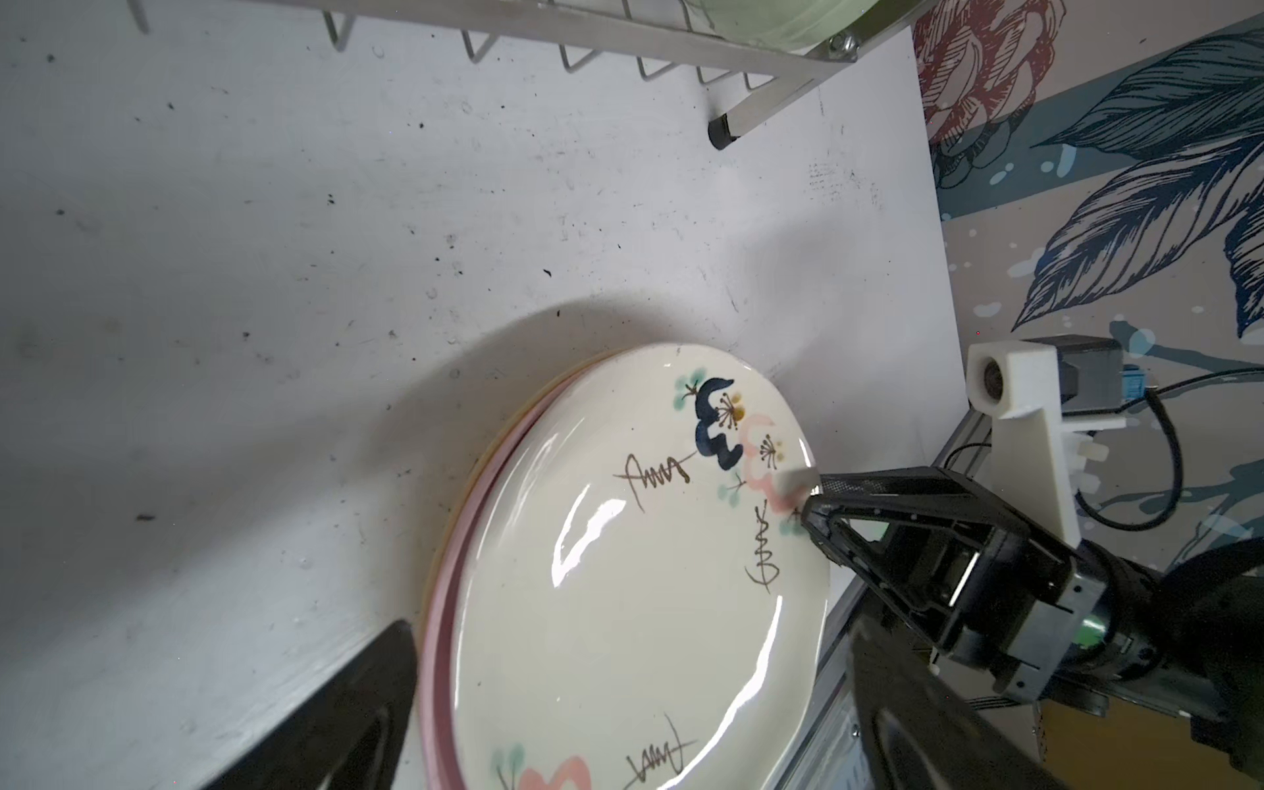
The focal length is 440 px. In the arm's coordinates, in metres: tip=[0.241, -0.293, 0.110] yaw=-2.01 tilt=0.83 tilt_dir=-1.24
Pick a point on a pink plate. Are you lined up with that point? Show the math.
Pink plate: pixel (438, 602)
Going straight down, the gripper lands at: (501, 564)
Gap right in the image ≈ -0.021 m
Gap up in the image ≈ -0.004 m
Image right, in the arm's axes = (cos(yaw), sin(yaw)) = (cos(-2.01), sin(-2.01)) = (-0.425, -0.905)
Image up, in the arm's axes = (-sin(yaw), cos(yaw)) = (0.905, -0.425)
Move = gap right · image right + gap up · image up = -0.021 · (-0.425, -0.905) + (-0.004) · (0.905, -0.425) = (0.005, 0.021) m
Goal = tip + move = (0.241, -0.293) + (0.005, 0.021) = (0.246, -0.272) m
Length of the move = √(0.005² + 0.021²) = 0.022 m
Lined up (within 0.02 m)? 0.022 ≥ 0.02, so no
